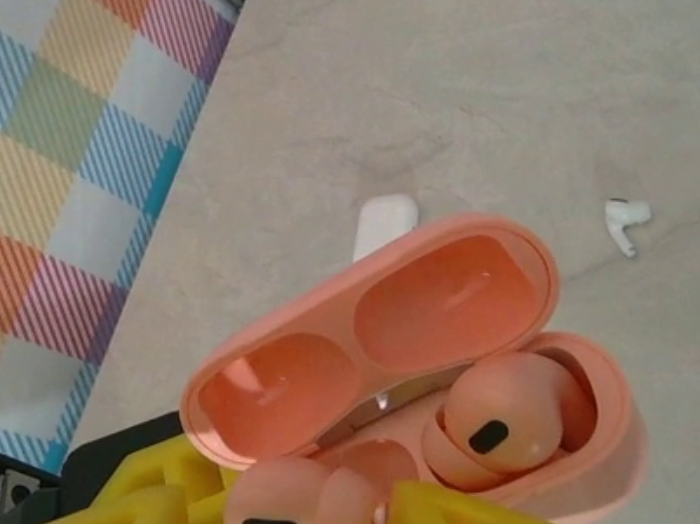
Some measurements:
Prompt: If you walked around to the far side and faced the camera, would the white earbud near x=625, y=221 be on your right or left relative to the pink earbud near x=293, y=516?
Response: left

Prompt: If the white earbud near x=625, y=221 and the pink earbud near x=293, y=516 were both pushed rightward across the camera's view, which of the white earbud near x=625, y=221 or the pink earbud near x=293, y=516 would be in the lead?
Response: the white earbud

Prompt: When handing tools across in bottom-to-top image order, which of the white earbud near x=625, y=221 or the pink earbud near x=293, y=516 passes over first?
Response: the pink earbud

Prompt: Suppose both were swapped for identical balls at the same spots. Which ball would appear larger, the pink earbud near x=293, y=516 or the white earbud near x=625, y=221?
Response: the pink earbud

